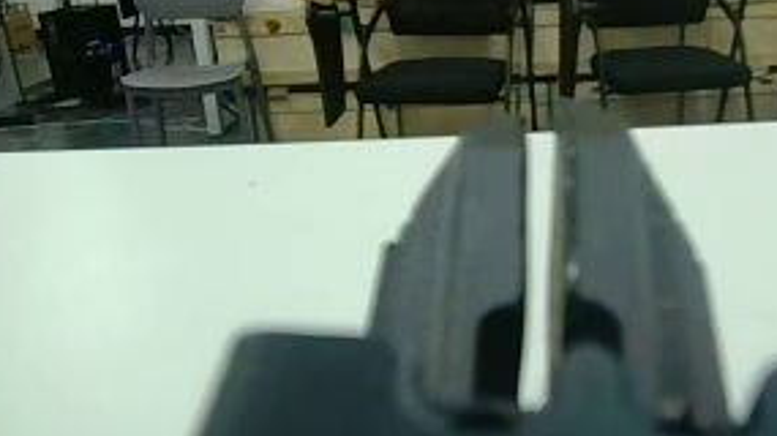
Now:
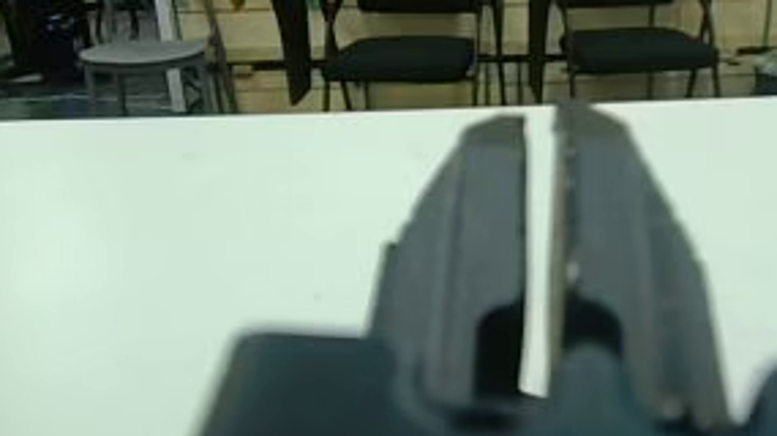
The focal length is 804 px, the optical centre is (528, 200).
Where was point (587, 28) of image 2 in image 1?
[618, 48]
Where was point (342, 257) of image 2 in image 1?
hidden
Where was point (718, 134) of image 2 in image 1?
[772, 159]
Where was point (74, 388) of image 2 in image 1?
[160, 420]
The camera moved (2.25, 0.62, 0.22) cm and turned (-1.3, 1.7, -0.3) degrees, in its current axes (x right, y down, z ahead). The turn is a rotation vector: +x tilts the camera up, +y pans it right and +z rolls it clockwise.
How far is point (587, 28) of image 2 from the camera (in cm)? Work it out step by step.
Match in image 1: (618, 48)
Lens distortion: small
Corrected for the turn = (618, 48) rotated by (1.3, -1.7, 0.3) degrees = (595, 30)
Shift in x = 595 − 587 = 8 px, too small to triangulate
Estimated depth ≈ 265.1 cm
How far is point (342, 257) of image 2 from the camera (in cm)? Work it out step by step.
Match in image 1: hidden, so can't triangulate
Estimated depth ≈ 43.6 cm
